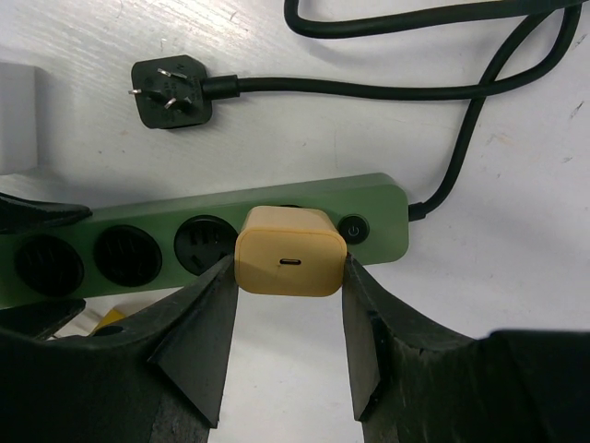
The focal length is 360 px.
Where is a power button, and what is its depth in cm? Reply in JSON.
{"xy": [352, 230], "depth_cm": 19.0}
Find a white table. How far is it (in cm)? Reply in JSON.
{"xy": [461, 287], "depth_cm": 24.5}
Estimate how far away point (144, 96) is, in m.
0.182
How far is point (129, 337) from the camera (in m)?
0.069
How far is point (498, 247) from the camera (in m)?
0.236
